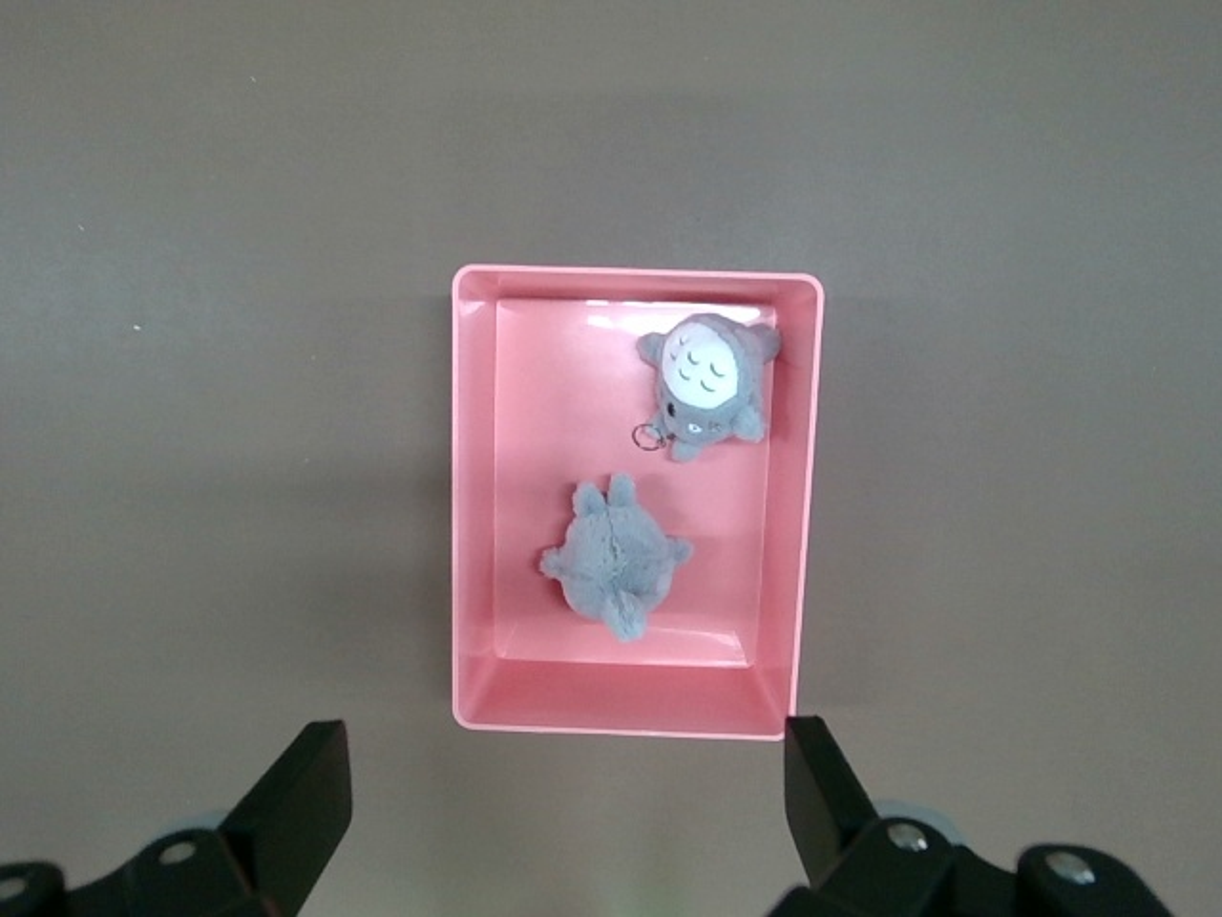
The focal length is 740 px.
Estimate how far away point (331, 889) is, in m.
0.648
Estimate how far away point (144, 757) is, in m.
0.637
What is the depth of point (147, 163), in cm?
56.8
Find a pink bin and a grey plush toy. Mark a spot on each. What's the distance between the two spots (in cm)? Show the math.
Pink bin: pixel (554, 386), depth ≈ 58.5 cm
Grey plush toy: pixel (613, 564), depth ≈ 53.4 cm
Difference across the image ≈ 14.1 cm
Depth difference = 58.5 − 53.4 = 5.1 cm
Distance = √(difference across the image² + depth difference²) = √(14.1² + 5.1²) = 15.0 cm
